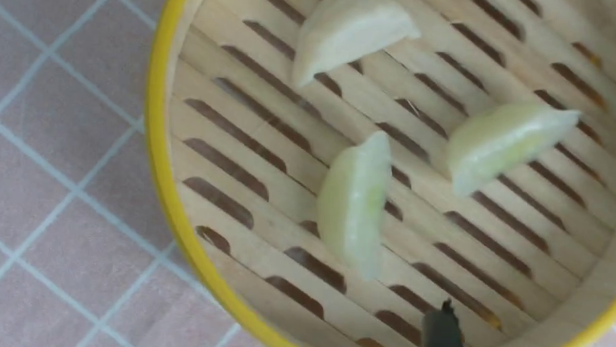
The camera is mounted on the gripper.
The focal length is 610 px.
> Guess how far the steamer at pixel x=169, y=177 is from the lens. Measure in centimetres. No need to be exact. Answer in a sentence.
Measured from the camera, the steamer at pixel x=169, y=177 is 22cm away.
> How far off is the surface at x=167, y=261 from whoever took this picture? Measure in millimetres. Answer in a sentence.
In camera coordinates, the surface at x=167, y=261 has a depth of 284mm.
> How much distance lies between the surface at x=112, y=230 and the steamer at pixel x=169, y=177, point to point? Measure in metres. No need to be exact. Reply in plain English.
Straight-line distance, the surface at x=112, y=230 to the steamer at pixel x=169, y=177: 0.08m.
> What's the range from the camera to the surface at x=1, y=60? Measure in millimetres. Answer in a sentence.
Relative to the camera, the surface at x=1, y=60 sits at a depth of 282mm.
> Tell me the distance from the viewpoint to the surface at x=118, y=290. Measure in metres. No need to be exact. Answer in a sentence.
Looking through the camera, the surface at x=118, y=290 is about 0.28m away.
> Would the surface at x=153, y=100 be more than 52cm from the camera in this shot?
no
